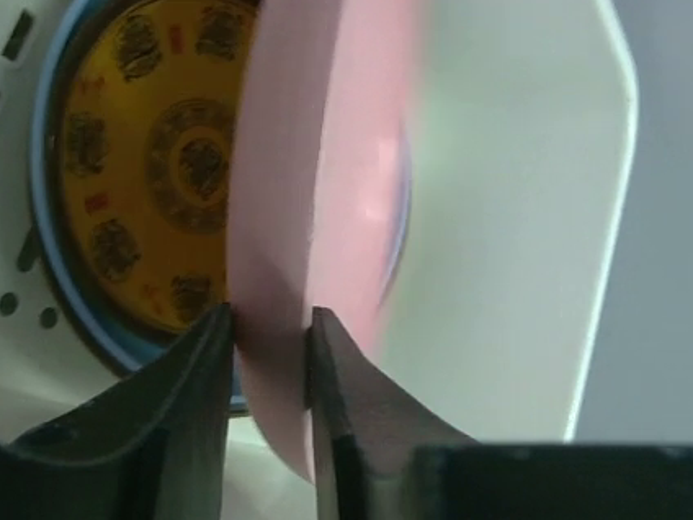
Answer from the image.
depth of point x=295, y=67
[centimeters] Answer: about 13.6 cm
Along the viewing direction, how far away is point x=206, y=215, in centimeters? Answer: about 26.4 cm
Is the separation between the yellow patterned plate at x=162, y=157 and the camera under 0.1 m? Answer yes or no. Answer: no
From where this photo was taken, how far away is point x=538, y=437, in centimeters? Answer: about 33.4 cm
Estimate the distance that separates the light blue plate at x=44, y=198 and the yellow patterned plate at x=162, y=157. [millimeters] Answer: about 55 mm
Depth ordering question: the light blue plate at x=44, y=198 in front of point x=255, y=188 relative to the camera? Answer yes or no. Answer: no
